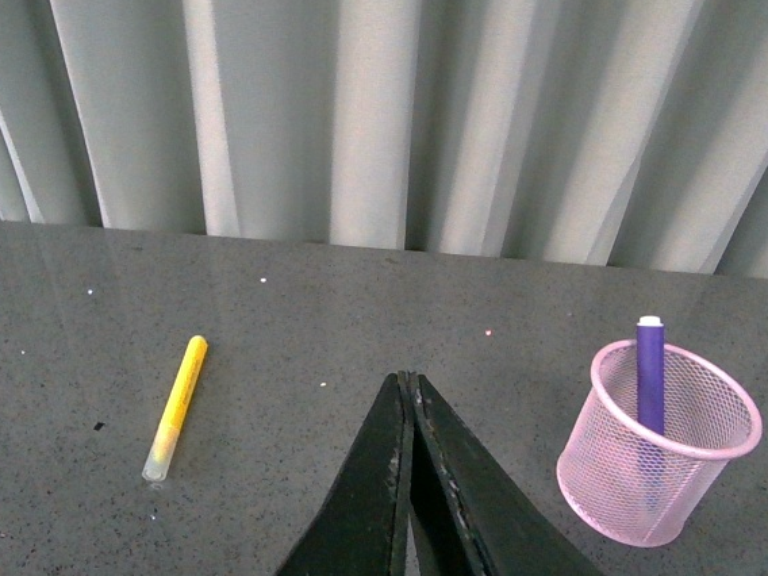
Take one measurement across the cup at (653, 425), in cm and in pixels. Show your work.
Actual span ≈ 12.4 cm
Edges: (577, 514), (708, 362)
Span in pixels = sqrt((708 - 577)^2 + (514 - 362)^2) = 201 px
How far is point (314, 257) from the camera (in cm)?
60.4
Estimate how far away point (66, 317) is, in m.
0.49
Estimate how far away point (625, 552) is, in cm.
32.7
